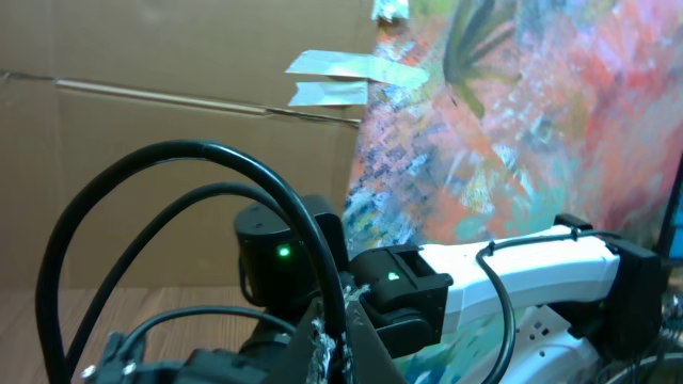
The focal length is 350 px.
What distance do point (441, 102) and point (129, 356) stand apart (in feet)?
2.726

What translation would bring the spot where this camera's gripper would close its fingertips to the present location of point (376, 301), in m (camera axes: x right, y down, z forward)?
(0.025, 0.044, 0.151)

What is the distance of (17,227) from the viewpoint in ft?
2.243

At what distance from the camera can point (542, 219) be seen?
3.610 feet

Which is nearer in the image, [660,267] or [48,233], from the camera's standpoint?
[660,267]

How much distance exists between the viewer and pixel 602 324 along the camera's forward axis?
1.100 feet

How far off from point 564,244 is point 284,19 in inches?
24.93

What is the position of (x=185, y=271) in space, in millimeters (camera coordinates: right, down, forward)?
(-368, 185, 807)

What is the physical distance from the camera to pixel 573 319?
350 mm

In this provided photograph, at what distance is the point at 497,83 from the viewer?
89.6cm

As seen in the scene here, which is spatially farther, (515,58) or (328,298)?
(515,58)

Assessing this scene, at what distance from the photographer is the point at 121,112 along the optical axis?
2.183 feet

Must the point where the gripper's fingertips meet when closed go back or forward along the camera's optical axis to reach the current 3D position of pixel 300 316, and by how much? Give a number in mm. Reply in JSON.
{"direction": "forward", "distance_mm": 145}

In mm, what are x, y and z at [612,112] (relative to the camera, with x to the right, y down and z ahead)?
(812, -241, 1035)

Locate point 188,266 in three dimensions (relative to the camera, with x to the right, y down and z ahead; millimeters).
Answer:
(-359, 172, 804)

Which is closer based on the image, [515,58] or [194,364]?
[194,364]

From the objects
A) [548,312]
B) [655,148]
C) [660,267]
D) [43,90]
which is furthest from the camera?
[655,148]

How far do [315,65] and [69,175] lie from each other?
1.770 ft

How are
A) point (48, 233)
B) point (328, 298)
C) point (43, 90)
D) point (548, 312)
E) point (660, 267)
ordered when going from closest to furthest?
point (328, 298), point (660, 267), point (548, 312), point (43, 90), point (48, 233)

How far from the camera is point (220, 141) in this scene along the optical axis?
735 mm

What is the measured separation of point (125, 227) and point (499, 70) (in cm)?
96.4

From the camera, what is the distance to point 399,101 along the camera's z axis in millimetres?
835

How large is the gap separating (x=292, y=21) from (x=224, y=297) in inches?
24.65

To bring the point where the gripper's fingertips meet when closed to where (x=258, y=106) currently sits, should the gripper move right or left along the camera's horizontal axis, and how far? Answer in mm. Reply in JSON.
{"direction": "left", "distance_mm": 177}

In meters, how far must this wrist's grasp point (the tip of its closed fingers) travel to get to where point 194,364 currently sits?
0.089

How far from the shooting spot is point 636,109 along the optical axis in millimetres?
1059

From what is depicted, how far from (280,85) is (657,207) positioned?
1.400m
